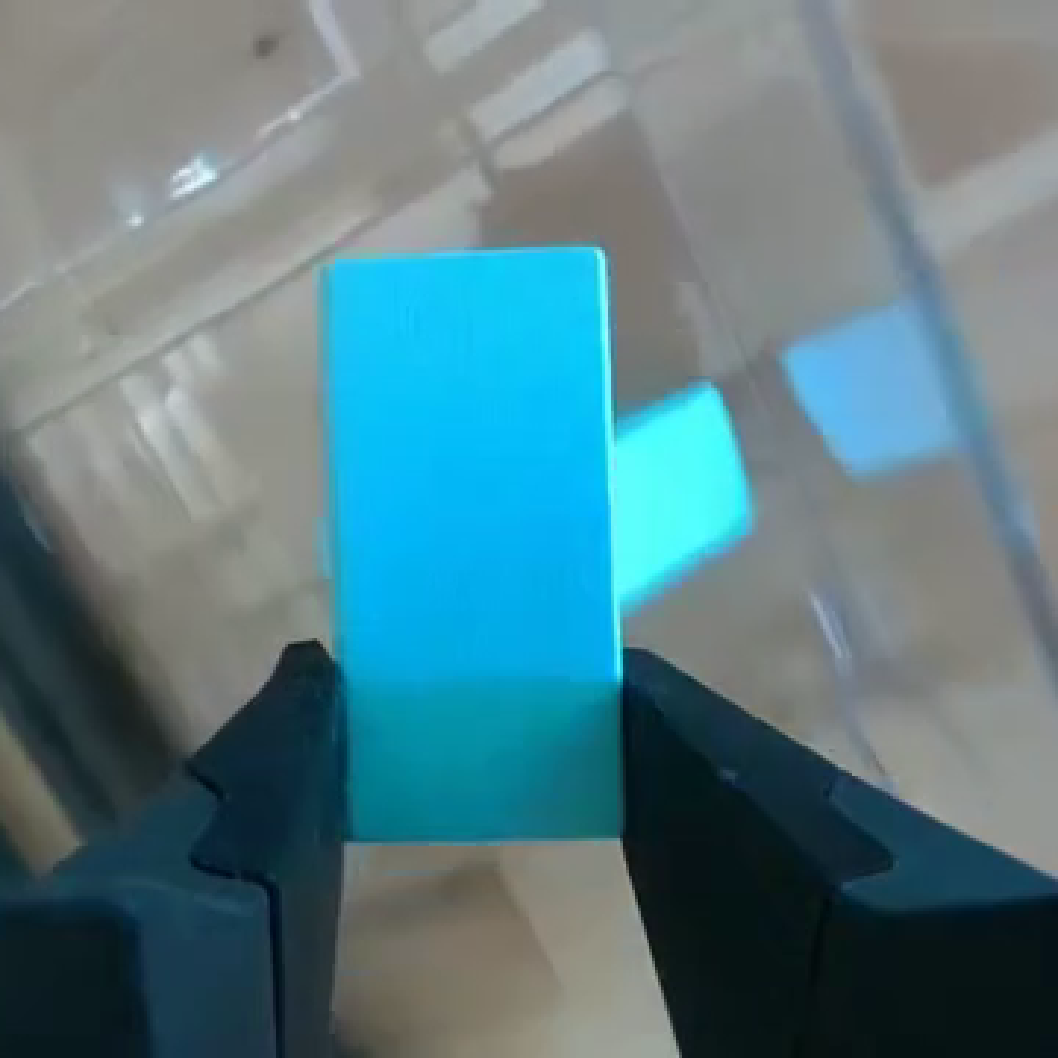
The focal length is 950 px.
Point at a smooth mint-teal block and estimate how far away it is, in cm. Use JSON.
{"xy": [462, 333], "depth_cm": 9.3}
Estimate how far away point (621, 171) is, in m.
0.177
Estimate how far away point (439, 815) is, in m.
0.092
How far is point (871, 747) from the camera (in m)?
0.199
